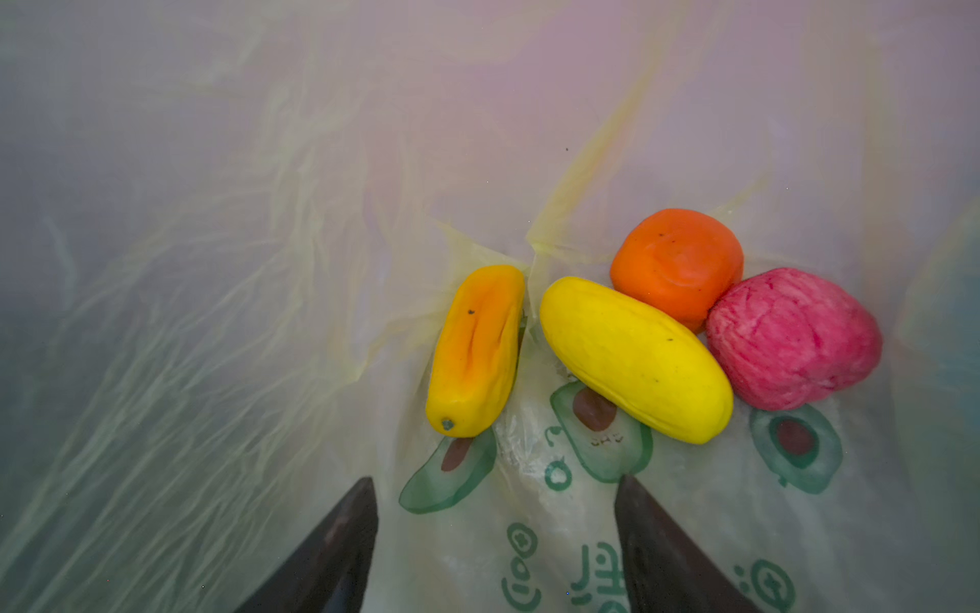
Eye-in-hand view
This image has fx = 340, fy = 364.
Moving a pointer leftward across the image, is the long yellow fruit seen at (x=617, y=341) reached after the green fruit seen at (x=461, y=461)?
Options: no | yes
no
Suppose each object is pasted where the other one was. Is the long yellow fruit seen at (x=617, y=341) now to the left or right of the green fruit seen at (x=461, y=461)?
Options: left | right
left
